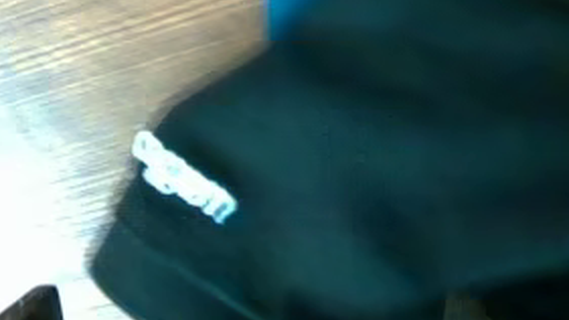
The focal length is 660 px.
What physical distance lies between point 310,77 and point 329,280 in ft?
0.17

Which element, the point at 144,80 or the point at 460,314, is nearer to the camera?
the point at 460,314

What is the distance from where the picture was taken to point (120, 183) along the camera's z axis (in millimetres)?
180

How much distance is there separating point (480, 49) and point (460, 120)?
1.9 centimetres

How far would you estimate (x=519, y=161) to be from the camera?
0.17 meters

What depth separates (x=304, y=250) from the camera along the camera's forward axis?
0.574 ft

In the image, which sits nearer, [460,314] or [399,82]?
[460,314]

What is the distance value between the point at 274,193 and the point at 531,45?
0.08 meters

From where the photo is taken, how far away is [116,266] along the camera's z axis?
0.18 meters

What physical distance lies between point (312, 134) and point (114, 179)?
0.183 ft

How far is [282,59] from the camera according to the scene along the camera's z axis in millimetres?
171

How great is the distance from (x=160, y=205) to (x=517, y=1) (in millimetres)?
108

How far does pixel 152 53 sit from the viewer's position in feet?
0.57

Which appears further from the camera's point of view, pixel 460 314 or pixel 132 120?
pixel 132 120

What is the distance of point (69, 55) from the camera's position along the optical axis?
177 mm

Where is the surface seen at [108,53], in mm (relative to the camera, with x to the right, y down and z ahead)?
(-48, -29, 176)

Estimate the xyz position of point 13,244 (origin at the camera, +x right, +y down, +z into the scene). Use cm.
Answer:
(-7.5, 2.3, 18.4)

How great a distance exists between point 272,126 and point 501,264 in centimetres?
6.7

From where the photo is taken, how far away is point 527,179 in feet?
0.55

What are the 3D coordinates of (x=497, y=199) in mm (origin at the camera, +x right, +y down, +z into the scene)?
(54, 9, 169)

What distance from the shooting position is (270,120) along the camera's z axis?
172 mm
